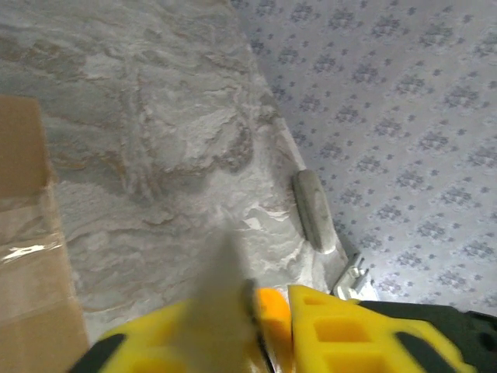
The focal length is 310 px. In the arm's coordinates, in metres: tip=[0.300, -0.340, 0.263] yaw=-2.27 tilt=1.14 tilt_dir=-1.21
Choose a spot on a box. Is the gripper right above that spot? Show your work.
Box: pixel (42, 324)
Where the gripper would land: (36, 325)
Error right in the picture ~ -0.037 m
Error up in the picture ~ -0.005 m
Picture right, in the arm's axes = (cos(yaw), sin(yaw)) = (cos(-2.27), sin(-2.27)) = (-0.644, -0.765)
Picture up, in the arm's axes = (-sin(yaw), cos(yaw)) = (0.765, -0.644)
Move = error right * picture right + error up * picture up = -0.037 * (-0.644, -0.765) + (-0.005) * (0.765, -0.644) = (0.020, 0.032) m
New position = tip + move = (0.300, -0.340) + (0.020, 0.032) = (0.320, -0.308) m
Distance to move = sqrt(0.020**2 + 0.032**2) = 0.038 m
Lined up (within 0.02 m)? 0.038 >= 0.02, so no
